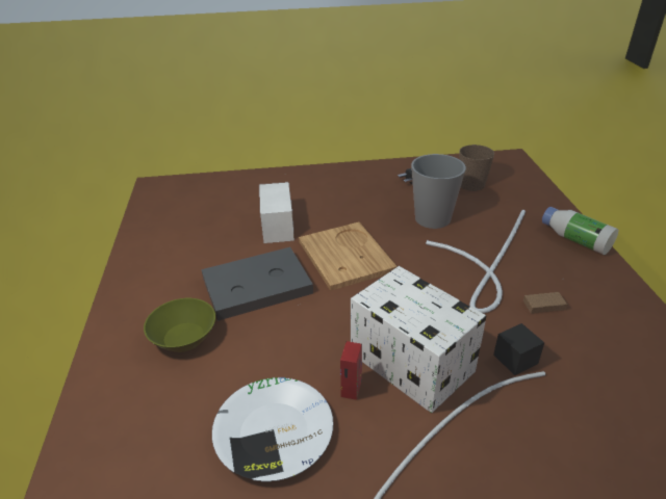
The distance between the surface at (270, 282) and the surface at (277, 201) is 17 centimetres.
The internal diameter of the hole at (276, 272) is 2 centimetres.
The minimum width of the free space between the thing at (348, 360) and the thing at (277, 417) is 2 centimetres.
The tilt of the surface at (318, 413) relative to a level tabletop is 25°.
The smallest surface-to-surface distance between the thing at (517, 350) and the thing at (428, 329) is 4 centimetres.
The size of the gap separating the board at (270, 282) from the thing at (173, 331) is 1 centimetre.
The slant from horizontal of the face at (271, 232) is 90°.
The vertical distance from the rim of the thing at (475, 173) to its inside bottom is 6 centimetres.
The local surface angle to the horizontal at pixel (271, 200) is 0°.
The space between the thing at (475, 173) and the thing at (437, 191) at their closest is 8 centimetres.
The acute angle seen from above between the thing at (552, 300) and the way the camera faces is 84°.
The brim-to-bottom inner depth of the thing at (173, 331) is 3 centimetres.
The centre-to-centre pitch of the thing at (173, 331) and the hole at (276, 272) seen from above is 16 centimetres.
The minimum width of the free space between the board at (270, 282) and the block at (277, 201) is 4 centimetres.
